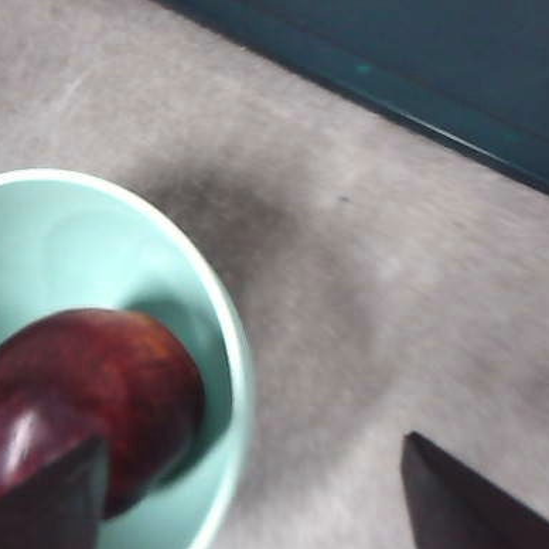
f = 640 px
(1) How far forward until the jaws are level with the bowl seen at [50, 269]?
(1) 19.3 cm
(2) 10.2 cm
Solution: 2
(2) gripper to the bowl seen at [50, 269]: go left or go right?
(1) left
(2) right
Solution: 1
